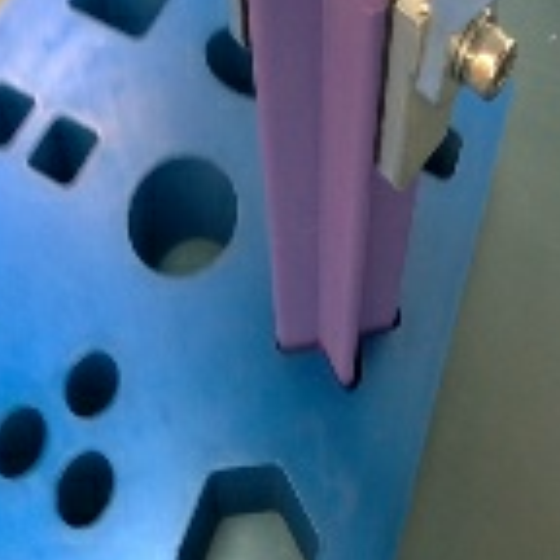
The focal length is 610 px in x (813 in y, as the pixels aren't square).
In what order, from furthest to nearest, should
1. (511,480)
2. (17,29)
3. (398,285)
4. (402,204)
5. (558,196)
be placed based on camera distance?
(558,196) → (17,29) → (511,480) → (398,285) → (402,204)

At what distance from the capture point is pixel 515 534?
0.244 meters

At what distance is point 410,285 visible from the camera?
0.227m

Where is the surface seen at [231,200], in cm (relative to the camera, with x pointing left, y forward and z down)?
(2.0, 25.4, -2.5)

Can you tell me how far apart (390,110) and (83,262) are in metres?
0.147

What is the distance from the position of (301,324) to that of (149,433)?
58 mm

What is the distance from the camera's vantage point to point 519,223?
297mm

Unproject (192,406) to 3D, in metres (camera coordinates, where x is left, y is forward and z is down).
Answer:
(0.029, 0.210, 0.032)

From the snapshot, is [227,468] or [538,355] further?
[538,355]

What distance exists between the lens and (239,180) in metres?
0.244

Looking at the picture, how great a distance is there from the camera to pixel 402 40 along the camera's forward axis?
4.25 inches

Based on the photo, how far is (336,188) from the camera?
0.147 m

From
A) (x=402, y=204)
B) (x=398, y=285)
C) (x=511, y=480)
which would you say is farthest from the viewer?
(x=511, y=480)

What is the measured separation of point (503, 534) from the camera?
24.4 cm

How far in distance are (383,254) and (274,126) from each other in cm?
4.5

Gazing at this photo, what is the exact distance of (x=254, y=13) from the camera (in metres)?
0.123

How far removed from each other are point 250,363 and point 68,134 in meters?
0.116

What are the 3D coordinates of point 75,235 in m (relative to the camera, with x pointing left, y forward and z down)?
(0.078, 0.235, -0.013)

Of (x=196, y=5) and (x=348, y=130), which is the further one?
(x=196, y=5)

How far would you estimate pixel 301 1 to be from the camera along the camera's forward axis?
121 mm

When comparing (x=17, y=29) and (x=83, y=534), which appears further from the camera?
(x=17, y=29)

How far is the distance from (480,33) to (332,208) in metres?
0.059

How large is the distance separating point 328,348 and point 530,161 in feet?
0.576
